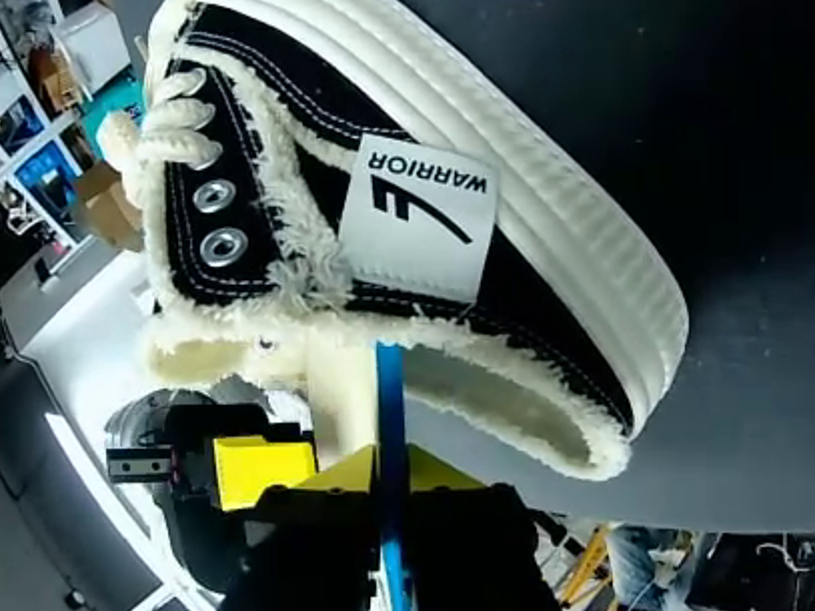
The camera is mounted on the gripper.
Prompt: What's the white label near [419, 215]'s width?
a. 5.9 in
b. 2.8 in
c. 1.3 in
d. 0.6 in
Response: c

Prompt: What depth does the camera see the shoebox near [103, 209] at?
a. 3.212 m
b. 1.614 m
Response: b

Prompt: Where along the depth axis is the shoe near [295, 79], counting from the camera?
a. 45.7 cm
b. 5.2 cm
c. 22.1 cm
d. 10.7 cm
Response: d

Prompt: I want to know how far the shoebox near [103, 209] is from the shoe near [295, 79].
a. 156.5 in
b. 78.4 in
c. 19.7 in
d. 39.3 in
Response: b

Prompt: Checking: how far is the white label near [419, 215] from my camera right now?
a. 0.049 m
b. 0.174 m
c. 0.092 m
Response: c

